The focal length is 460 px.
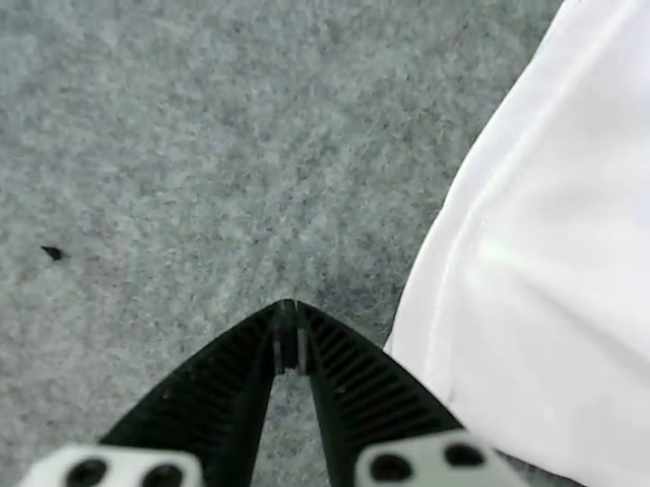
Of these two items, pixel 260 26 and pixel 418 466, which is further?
pixel 260 26

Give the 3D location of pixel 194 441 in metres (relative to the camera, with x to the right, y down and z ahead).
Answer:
(-0.020, 0.035, 0.081)

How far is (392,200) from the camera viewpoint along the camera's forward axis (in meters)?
0.142

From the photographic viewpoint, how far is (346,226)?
0.469 feet

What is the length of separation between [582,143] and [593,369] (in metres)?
0.068

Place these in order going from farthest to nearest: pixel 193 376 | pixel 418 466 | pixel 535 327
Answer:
pixel 535 327 > pixel 193 376 > pixel 418 466

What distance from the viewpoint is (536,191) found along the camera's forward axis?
0.135 m

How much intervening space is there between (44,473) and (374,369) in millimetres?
61

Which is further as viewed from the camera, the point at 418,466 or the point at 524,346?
the point at 524,346

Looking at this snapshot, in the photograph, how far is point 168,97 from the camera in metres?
0.140

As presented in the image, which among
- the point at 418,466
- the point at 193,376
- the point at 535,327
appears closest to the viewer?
the point at 418,466

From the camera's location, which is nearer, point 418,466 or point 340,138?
point 418,466

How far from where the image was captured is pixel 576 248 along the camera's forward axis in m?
0.135

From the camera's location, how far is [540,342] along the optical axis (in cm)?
13.8

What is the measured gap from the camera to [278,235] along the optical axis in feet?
0.471

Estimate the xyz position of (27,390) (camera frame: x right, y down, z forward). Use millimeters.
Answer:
(-91, 49, 149)

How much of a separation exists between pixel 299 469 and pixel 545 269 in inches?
3.87

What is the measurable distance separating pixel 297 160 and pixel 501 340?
0.267ft

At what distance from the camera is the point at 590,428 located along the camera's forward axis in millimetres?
142

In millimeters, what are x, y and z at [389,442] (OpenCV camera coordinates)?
(13, 35, 80)

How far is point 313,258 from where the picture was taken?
0.472 feet

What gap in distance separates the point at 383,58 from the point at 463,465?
0.111 m
